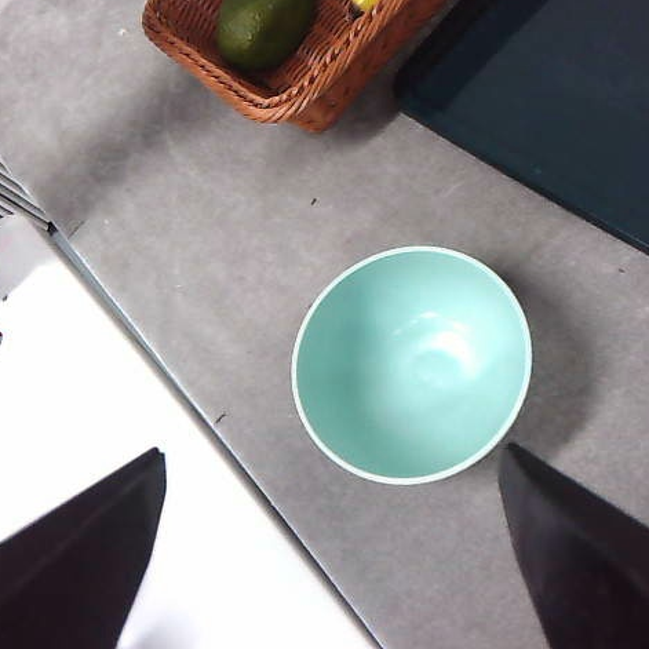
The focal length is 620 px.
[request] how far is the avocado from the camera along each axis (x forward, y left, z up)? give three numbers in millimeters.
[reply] 447, 49, 211
